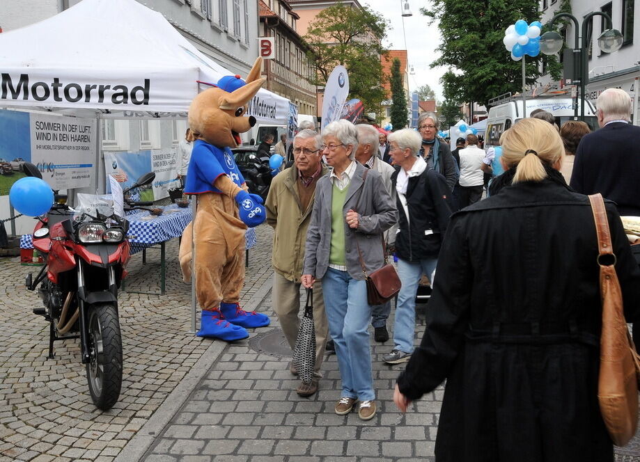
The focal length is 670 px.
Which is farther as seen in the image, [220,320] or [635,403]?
[220,320]

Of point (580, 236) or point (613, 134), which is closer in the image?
point (580, 236)

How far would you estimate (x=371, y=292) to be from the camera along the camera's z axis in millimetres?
4262

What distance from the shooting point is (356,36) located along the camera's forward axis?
1917 inches

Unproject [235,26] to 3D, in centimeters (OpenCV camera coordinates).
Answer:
(-371, -902, 2931)

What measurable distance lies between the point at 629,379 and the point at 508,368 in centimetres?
39

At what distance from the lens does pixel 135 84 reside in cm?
644

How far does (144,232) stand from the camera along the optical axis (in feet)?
25.1

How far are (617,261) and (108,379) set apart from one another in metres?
3.27

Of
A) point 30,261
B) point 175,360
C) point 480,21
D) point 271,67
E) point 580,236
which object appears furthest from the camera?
point 271,67

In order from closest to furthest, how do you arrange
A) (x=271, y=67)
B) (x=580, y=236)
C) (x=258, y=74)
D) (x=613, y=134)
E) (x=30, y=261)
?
(x=580, y=236)
(x=613, y=134)
(x=258, y=74)
(x=30, y=261)
(x=271, y=67)

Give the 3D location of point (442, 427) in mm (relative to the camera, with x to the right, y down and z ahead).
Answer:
(440, 706, 2391)

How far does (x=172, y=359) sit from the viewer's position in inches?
221

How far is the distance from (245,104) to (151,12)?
3040mm

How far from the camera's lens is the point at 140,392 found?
15.9 feet

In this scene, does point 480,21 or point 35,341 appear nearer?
point 35,341

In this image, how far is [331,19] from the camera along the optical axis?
47.6 meters

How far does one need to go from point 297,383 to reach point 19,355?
2.48 metres

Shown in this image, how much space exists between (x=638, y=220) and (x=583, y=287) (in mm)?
2183

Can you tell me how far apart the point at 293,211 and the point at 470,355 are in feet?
8.99

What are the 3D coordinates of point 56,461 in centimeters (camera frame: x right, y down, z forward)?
(-150, 132, 380)

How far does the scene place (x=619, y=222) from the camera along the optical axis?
2254mm

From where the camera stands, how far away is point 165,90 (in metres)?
6.45
